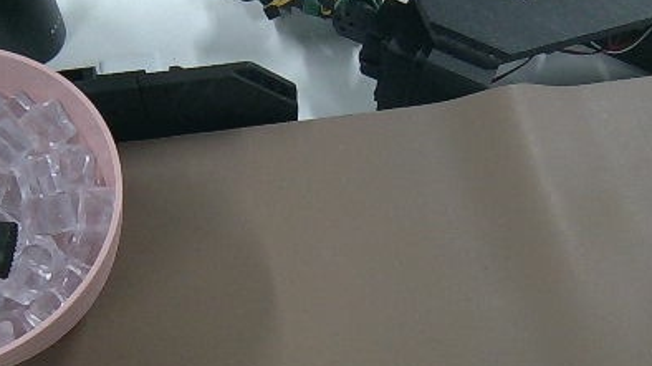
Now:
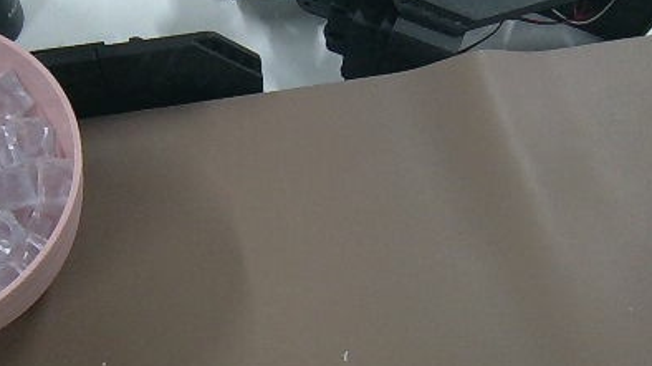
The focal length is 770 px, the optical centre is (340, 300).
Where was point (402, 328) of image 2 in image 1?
[427, 361]
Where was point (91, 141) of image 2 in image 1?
[129, 166]
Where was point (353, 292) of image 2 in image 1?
[380, 323]
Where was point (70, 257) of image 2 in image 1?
[106, 280]
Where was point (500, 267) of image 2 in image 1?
[526, 303]
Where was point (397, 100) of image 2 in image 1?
[430, 131]
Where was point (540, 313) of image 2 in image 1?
[563, 351]
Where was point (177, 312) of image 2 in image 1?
[209, 337]
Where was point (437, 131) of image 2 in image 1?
[468, 164]
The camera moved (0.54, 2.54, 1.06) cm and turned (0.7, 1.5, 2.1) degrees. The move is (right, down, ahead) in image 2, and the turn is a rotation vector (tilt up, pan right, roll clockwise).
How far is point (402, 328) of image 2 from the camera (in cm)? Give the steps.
Same point in image 1: (427, 361)
Lens distortion: small
Corrected for the turn = (427, 361) rotated by (-0.7, -1.5, -2.1) degrees = (409, 367)
Disparity in y = 367 - 328 = 39 px
Pixels from centre = 367 - 300 = 67 px
Depth = (focal length * move down - pixels from centre * move ahead) / disparity = (770 * 2.54 - 67 * 1.06) / 39 = (1955.8 - 71.02) / 39 = 1884.78 / 39 = 48.3 cm
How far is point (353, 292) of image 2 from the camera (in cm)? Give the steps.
Same point in image 1: (380, 323)
Lens distortion: small
Corrected for the turn = (380, 323) rotated by (-0.7, -1.5, -2.1) degrees = (361, 331)
Disparity in y = 331 - 292 = 39 px
Pixels from centre = 331 - 300 = 31 px
Depth = (focal length * move down - pixels from centre * move ahead) / disparity = (770 * 2.54 - 31 * 1.06) / 39 = (1955.8 - 32.86) / 39 = 1922.94 / 39 = 49.3 cm
